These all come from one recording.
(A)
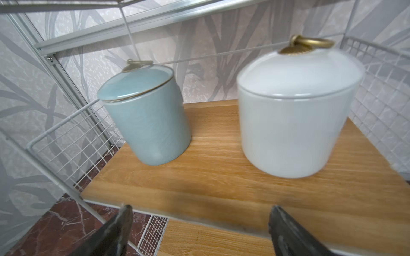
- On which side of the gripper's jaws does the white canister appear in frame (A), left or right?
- right
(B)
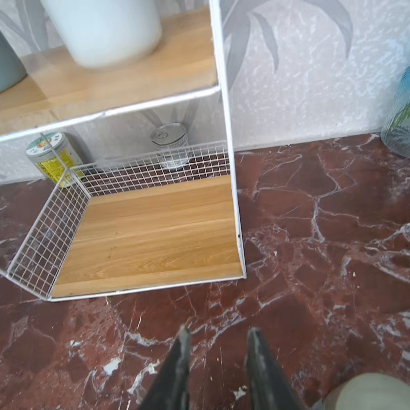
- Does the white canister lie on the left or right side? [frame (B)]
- left
